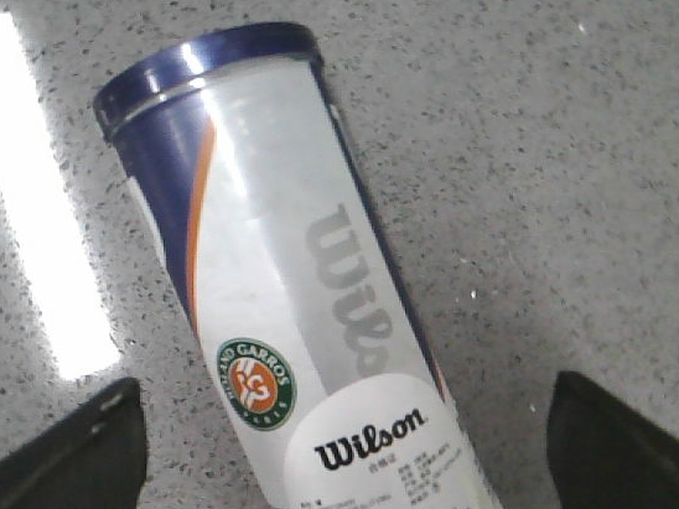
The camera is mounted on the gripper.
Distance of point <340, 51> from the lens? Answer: 25.5 cm
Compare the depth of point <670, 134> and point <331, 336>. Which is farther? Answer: Point <670, 134>
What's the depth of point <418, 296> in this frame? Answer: 26.2 cm
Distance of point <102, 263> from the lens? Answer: 23.6 cm
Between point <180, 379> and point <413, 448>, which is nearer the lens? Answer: Point <413, 448>
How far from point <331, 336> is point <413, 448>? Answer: 4.3 cm
